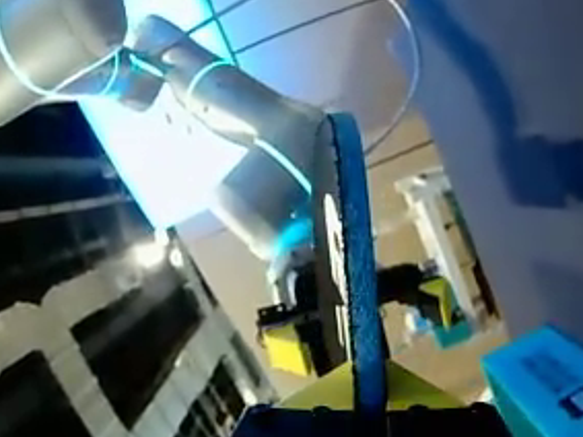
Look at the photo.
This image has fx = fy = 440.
The spot at (392,15) is how far from the camera?
About 2.01 meters.
Which is closest to the camera between the spot at (27,297) and the spot at (252,328)?
The spot at (252,328).
Ranking the spot at (320,40) and the spot at (289,343) by distance from the camera, which comes out farther?
The spot at (320,40).
Verify: the spot at (44,299) has smaller depth from the camera than the spot at (128,361). (yes/no)
Yes.
